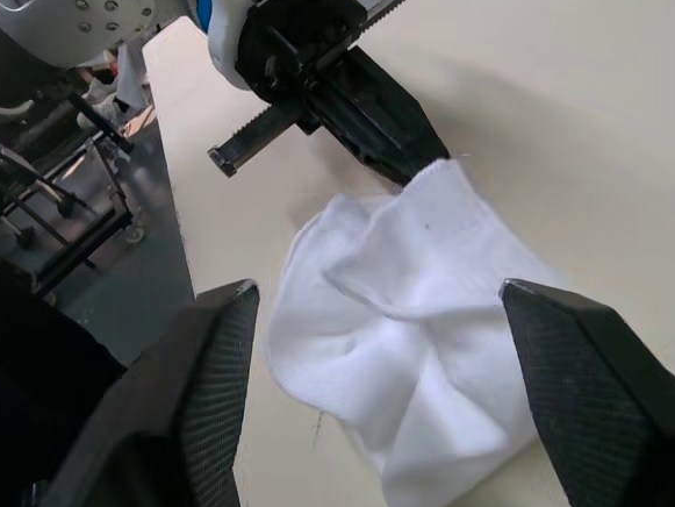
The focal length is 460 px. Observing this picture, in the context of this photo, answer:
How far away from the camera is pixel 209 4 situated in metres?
0.197

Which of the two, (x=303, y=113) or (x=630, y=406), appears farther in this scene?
(x=303, y=113)

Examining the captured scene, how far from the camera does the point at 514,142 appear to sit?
0.651 feet

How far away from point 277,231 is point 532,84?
14.6 cm

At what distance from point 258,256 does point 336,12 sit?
120 mm

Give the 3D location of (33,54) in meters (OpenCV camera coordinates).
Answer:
(-0.151, -0.099, 0.223)

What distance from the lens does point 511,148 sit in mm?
197

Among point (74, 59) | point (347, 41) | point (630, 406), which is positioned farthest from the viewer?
point (74, 59)

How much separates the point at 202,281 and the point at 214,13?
0.434 ft

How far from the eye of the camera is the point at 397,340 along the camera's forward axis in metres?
0.152

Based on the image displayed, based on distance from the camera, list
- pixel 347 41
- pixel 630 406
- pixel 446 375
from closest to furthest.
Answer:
pixel 630 406 < pixel 446 375 < pixel 347 41

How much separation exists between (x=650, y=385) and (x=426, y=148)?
0.121m

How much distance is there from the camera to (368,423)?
148 mm

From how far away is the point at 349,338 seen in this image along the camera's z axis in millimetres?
161

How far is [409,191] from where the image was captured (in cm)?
15.2

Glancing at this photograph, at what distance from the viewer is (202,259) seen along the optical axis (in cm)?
25.6

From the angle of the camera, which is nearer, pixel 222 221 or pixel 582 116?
pixel 582 116

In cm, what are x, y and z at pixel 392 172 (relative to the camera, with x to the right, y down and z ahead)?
(2.1, -3.1, 17.6)

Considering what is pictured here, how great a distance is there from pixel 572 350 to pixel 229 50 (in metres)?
0.166

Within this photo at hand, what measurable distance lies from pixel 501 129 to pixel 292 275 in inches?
4.75

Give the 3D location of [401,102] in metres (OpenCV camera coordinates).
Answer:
(0.025, -0.059, 0.175)

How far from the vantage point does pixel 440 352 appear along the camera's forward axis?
0.144m

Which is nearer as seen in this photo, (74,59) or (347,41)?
(347,41)
